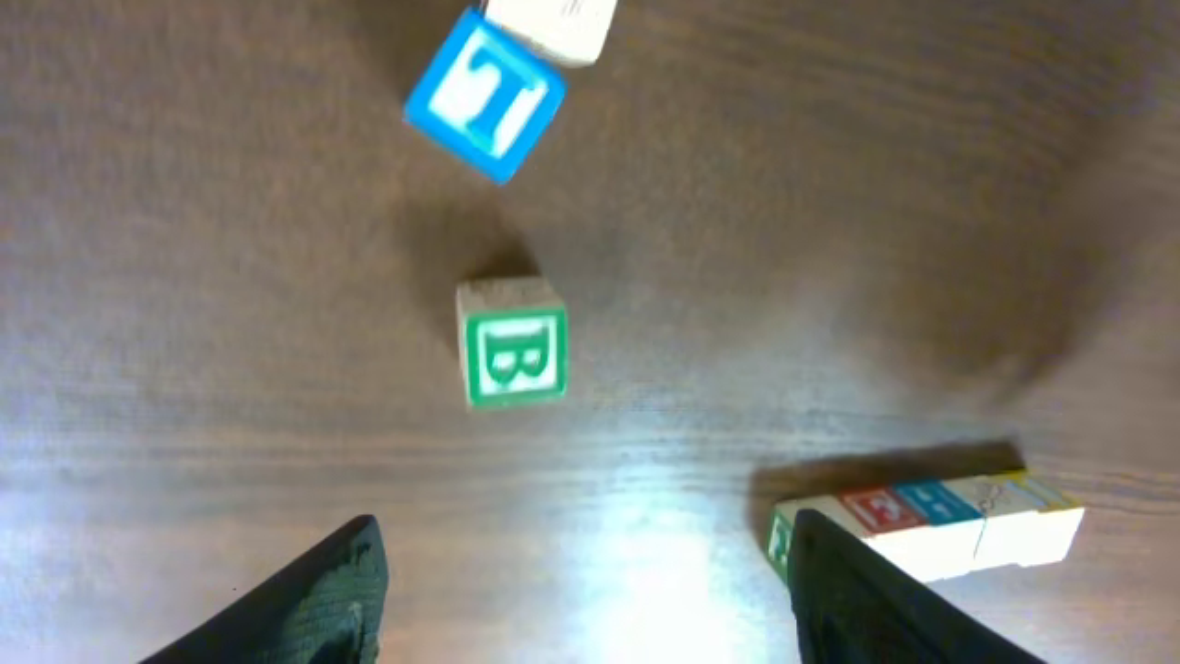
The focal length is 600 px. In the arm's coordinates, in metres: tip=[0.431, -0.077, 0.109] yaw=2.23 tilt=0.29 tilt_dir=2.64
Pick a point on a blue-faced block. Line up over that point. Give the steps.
Blue-faced block: pixel (483, 100)
Where the gripper would land: (511, 351)
Error right in the image: about -0.005 m
Error up in the image: about 0.068 m
Image right, in the arm's axes = (cos(yaw), sin(yaw)) = (cos(2.23), sin(2.23)) = (-0.612, 0.790)
Image up, in the arm's axes = (-sin(yaw), cos(yaw)) = (-0.790, -0.612)
Move = error right * image right + error up * image up = -0.005 * (-0.612, 0.790) + 0.068 * (-0.790, -0.612) = (-0.051, -0.046) m
New position = tip + move = (0.431, -0.077) + (-0.051, -0.046) = (0.380, -0.123) m
Distance to move = sqrt((-0.051)^2 + (-0.046)^2) = 0.069 m
Lined up before moving (within 0.02 m)? 0.069 >= 0.02, so no
